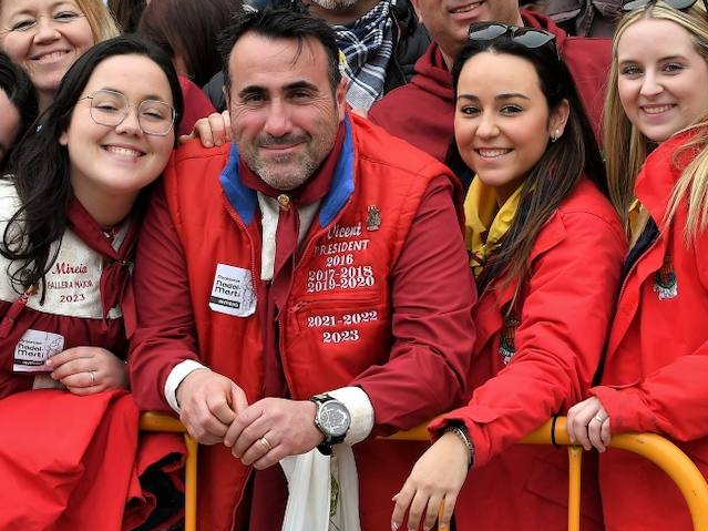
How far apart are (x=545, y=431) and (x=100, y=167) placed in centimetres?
107

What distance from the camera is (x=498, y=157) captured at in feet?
13.1

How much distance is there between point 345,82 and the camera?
13.2 feet

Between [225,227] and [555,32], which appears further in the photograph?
[555,32]

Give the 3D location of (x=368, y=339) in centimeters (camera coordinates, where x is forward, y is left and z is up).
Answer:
(382, -3, -15)

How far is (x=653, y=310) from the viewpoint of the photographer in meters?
3.78

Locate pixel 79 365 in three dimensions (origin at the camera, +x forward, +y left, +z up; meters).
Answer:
(3.87, 0.57, -0.21)

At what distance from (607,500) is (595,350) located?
0.30 m

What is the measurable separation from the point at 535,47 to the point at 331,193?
0.58 meters

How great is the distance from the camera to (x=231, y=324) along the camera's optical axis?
12.6ft

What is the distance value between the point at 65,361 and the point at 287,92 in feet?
2.38

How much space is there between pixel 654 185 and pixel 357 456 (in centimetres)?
84

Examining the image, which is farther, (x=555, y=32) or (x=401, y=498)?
(x=555, y=32)

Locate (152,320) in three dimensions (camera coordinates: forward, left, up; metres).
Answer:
(3.84, 0.42, -0.11)

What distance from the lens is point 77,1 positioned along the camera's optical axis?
460 centimetres

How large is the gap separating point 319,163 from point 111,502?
0.81 metres

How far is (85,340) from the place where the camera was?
13.0 feet

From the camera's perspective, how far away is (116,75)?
12.9ft

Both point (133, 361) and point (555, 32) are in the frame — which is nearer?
point (133, 361)

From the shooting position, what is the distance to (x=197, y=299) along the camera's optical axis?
3.86 meters

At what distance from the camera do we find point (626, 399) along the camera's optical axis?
364 cm
